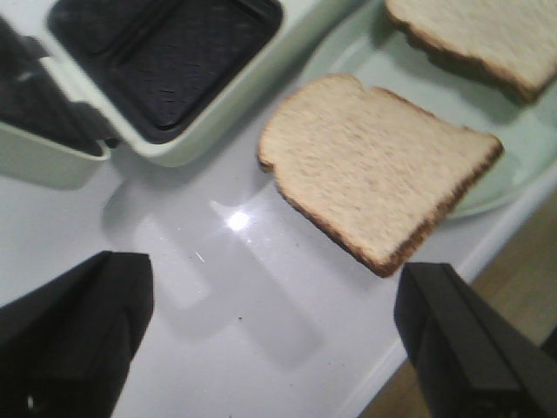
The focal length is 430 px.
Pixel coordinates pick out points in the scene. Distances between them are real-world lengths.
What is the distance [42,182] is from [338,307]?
195 mm

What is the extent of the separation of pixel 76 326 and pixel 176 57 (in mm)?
291

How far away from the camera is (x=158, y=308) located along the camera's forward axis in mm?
323

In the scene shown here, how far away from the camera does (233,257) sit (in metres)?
0.32

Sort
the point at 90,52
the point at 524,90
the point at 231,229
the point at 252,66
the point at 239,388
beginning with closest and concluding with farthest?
1. the point at 524,90
2. the point at 239,388
3. the point at 252,66
4. the point at 231,229
5. the point at 90,52

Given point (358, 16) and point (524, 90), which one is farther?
point (358, 16)

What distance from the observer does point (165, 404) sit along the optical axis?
29.5cm

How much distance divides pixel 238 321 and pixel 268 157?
4.56 inches

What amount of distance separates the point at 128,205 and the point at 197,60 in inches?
5.46

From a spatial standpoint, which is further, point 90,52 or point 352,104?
point 90,52

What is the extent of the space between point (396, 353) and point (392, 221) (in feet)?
0.26

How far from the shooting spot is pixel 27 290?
0.38 metres

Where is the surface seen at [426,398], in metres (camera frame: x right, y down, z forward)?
(0.030, 0.042, 0.087)

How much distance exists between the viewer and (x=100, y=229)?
37.3 cm

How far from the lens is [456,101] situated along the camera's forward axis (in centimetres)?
29.0

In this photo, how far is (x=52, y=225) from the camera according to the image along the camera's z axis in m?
0.40

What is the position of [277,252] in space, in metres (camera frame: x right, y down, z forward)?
(-0.001, 0.045, 0.305)

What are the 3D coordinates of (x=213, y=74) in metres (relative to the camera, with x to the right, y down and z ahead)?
(-0.048, -0.084, 0.314)

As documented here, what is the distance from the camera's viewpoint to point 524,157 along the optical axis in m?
0.26

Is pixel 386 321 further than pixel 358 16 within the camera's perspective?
No

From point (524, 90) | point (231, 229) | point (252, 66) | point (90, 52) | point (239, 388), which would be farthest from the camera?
point (90, 52)

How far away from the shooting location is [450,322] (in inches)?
3.30
